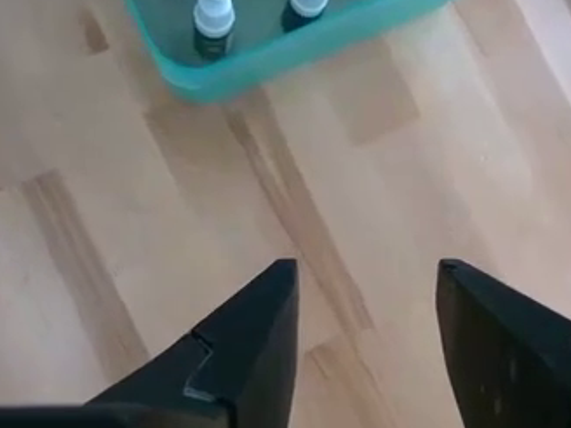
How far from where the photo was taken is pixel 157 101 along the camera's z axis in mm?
279

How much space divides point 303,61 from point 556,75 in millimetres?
149

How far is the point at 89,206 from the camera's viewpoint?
267 millimetres

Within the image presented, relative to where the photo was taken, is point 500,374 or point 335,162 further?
point 335,162

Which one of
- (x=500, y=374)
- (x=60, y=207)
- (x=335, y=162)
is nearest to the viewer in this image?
(x=500, y=374)

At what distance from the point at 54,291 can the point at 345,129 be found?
0.16 meters

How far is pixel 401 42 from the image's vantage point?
303 millimetres

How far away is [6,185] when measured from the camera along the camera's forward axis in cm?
26.3

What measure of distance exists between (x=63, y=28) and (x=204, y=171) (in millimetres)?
96

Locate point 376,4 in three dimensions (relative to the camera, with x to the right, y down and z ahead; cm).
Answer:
(3.9, -8.8, 23.3)

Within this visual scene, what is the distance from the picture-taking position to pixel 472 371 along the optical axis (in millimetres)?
93

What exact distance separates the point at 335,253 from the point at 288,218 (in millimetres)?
29

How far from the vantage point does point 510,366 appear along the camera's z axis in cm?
7.9

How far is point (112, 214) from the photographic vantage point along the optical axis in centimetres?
26.8

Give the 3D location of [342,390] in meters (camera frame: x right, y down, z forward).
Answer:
(0.027, 0.083, 0.271)

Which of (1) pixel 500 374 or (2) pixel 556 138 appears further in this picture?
(2) pixel 556 138

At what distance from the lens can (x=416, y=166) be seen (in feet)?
0.96
